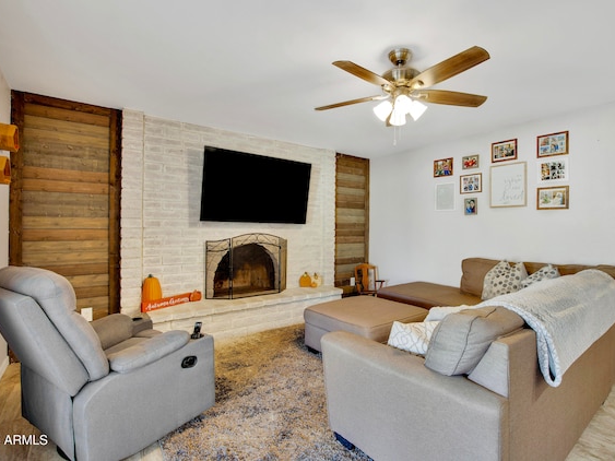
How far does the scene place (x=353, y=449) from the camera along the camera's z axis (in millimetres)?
1776

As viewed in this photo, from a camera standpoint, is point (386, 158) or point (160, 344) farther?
point (386, 158)

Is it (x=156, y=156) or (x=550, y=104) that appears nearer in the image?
(x=550, y=104)

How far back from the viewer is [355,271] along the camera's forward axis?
522 cm

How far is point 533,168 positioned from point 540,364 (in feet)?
9.19

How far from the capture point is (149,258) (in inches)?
139

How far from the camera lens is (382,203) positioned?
515 centimetres

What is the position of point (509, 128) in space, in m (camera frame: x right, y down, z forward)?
(2.26, -1.14, 3.58)

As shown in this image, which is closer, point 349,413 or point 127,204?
point 349,413

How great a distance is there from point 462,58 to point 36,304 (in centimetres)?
236

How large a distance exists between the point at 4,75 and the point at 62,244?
143cm

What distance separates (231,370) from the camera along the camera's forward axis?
2775mm

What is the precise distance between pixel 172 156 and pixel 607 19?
367 centimetres

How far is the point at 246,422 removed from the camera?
2048 millimetres

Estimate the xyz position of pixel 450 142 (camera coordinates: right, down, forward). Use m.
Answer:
(1.85, -1.13, 4.18)

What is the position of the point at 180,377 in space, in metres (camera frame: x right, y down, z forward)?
(-0.72, 0.84, 1.92)

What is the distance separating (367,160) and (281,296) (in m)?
2.72

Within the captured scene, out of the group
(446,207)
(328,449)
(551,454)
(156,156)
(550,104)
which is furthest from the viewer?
(446,207)

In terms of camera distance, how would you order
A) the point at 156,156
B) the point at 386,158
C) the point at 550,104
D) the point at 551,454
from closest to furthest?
the point at 551,454 < the point at 550,104 < the point at 156,156 < the point at 386,158

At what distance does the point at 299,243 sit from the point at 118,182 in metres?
2.26

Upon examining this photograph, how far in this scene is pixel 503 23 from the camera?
1826 mm

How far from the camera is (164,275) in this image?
11.8 feet

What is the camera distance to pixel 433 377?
4.28 ft
